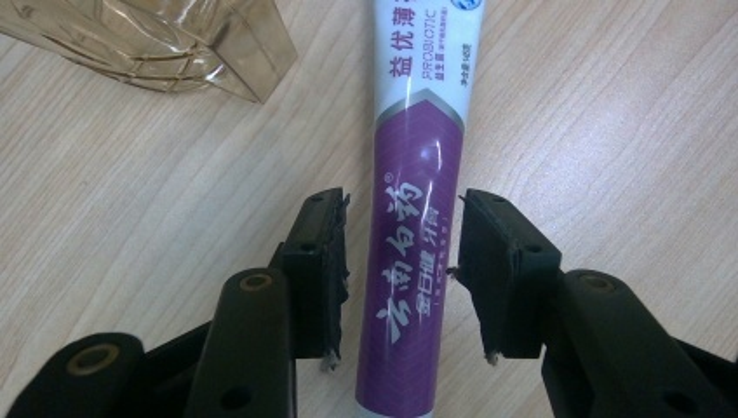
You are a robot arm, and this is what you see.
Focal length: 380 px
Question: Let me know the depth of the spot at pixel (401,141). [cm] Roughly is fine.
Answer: 13 cm

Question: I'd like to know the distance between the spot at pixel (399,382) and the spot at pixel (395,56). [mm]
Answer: 114 mm

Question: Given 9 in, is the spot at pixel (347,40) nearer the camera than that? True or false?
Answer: true

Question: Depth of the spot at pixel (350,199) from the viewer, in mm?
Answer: 156 mm

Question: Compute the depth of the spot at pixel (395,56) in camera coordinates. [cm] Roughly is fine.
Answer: 14 cm

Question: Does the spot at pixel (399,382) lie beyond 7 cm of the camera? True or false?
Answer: true

